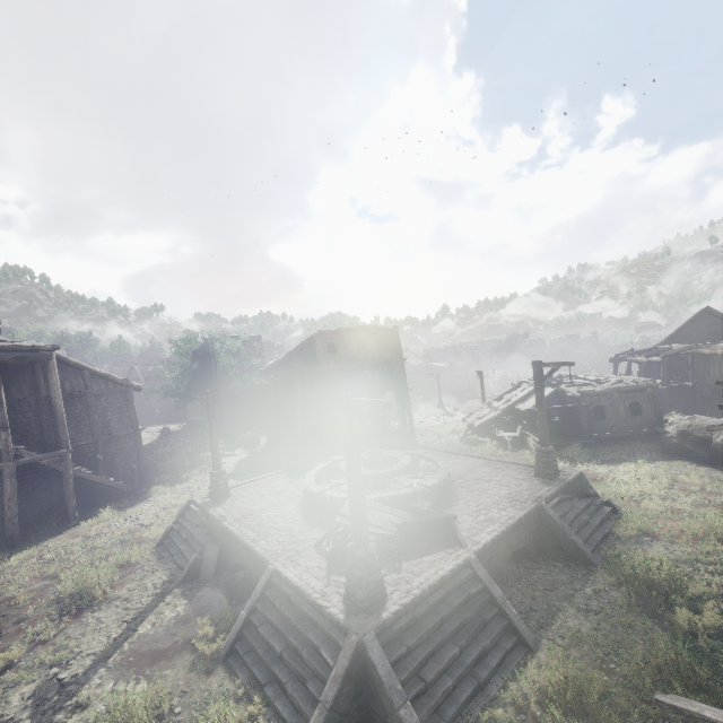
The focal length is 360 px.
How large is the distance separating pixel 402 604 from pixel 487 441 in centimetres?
2095

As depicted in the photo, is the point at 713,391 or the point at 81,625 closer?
the point at 81,625

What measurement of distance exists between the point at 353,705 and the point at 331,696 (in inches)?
25.0

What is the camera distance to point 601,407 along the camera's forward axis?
2448 centimetres

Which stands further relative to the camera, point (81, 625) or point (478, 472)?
point (478, 472)

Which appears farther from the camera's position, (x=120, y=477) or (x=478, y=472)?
(x=120, y=477)

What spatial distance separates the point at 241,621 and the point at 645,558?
1215 cm

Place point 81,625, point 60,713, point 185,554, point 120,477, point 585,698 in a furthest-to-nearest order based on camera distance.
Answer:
point 120,477 > point 185,554 > point 81,625 > point 60,713 > point 585,698

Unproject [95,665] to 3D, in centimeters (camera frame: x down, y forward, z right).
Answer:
(774, 920, -677)

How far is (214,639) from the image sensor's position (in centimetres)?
970

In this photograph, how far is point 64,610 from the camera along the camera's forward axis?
1146 centimetres

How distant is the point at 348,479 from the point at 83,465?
21.0 m

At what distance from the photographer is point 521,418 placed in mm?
28156

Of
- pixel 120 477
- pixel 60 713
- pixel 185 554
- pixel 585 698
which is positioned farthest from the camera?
pixel 120 477

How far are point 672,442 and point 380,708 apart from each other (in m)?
21.9

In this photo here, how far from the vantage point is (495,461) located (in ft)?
57.4

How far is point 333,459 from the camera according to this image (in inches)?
694

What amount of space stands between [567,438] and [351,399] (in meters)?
23.4

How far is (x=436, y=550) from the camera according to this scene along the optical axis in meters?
10.2

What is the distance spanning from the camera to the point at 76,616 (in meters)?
11.2

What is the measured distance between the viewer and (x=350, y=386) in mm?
31172

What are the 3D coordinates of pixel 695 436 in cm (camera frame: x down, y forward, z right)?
(397, 1912, 1766)

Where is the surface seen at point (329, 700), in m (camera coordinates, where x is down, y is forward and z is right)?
(6.31, 6.72, -0.60)
